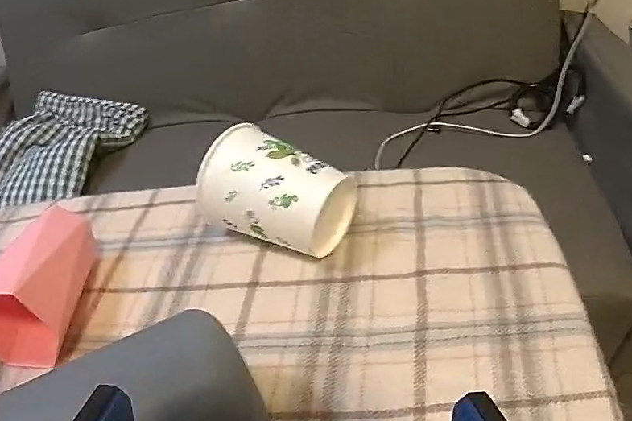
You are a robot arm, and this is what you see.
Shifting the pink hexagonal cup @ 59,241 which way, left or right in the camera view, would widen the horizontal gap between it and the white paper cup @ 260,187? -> left
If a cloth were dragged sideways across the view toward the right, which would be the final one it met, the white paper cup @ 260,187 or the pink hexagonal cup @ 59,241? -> the white paper cup
